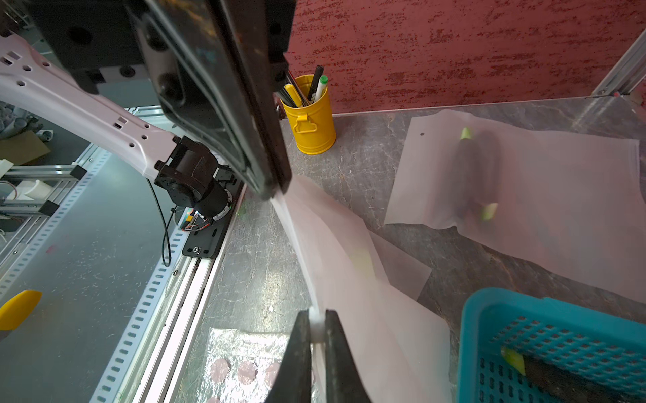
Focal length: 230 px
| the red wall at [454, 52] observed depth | 45.6 cm |
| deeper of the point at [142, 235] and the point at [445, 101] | the point at [445, 101] |
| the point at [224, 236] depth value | 43.1 cm |
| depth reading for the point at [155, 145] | 31.9 cm |
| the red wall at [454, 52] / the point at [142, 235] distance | 72.8 cm |
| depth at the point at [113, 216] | 51.6 cm |
